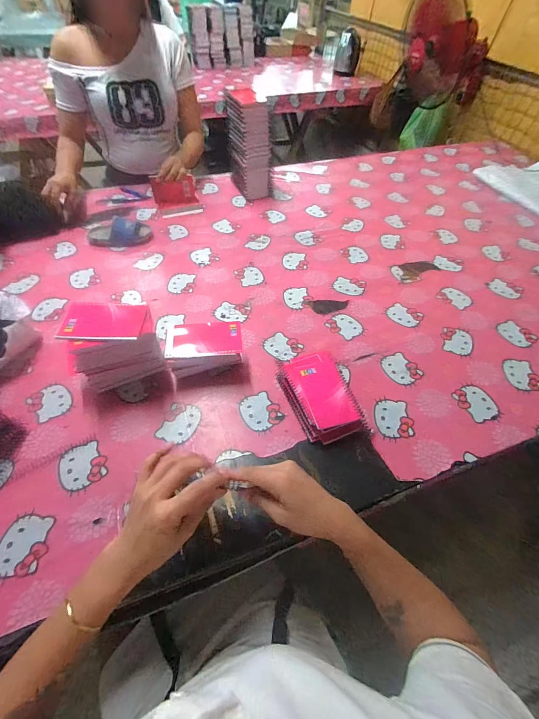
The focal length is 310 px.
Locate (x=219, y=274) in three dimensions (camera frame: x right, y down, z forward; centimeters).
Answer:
(-13.7, -23.0, 84.5)

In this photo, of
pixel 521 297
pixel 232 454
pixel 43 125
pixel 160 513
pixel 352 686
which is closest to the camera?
pixel 352 686

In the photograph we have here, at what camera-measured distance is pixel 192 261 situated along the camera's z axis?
2.883 ft

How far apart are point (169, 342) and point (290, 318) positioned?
0.297 m

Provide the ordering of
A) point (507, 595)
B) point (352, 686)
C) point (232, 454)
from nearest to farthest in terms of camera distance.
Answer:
1. point (352, 686)
2. point (232, 454)
3. point (507, 595)

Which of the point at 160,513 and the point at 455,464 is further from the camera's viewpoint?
the point at 455,464

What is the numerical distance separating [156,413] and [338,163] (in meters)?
1.266

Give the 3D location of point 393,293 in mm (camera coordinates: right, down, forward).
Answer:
(329, -175, 823)

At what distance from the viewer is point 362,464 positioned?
55.0 centimetres

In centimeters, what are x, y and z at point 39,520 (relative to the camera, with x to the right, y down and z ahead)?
(-35.9, 25.1, 48.4)

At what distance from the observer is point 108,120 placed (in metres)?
1.019

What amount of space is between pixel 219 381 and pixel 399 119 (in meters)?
2.209

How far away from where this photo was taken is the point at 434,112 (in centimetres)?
175.1

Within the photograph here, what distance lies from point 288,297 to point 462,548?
64.04 inches

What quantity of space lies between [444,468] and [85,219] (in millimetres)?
1181

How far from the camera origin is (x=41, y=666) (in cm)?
30.3

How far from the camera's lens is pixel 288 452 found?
0.560 metres

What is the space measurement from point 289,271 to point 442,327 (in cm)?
41.3

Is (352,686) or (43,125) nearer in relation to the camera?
(352,686)

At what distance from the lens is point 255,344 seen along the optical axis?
703 millimetres

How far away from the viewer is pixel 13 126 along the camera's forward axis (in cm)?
157.9

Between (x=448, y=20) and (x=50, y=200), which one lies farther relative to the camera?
(x=448, y=20)

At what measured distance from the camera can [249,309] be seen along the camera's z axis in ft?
2.523
